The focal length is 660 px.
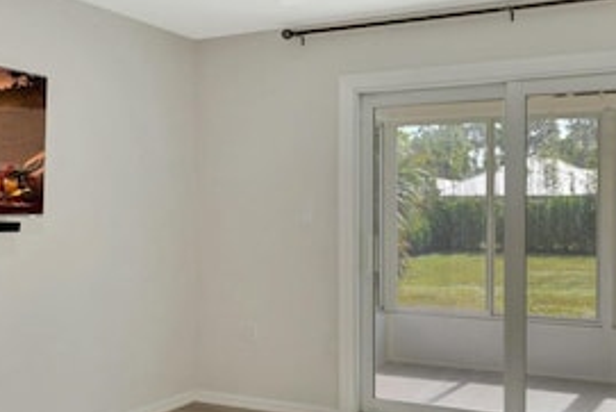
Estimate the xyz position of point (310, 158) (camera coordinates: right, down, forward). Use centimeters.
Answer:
(4, -31, 439)

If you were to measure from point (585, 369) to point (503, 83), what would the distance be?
172cm

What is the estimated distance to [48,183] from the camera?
12.6 feet

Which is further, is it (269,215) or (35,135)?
(269,215)

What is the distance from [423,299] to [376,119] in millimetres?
1196

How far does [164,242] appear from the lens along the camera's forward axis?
4599 mm

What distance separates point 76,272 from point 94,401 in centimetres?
80

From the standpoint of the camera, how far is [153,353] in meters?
4.51

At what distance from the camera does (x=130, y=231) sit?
4.35 m

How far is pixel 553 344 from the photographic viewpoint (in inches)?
144

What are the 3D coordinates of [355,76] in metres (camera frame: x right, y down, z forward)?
(0.33, -0.82, 4.20)

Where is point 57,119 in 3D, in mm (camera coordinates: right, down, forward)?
(-1371, -478, 3894)

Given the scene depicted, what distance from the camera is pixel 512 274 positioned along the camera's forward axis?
3724mm

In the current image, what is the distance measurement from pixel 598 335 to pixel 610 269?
0.39m

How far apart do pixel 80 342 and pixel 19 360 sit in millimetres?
387

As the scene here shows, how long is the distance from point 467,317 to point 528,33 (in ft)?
5.66

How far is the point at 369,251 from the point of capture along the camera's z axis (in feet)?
13.9

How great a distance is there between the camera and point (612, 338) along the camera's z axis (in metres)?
3.48

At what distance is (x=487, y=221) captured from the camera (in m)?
3.87

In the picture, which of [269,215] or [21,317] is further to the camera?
[269,215]

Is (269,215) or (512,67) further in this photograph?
(269,215)
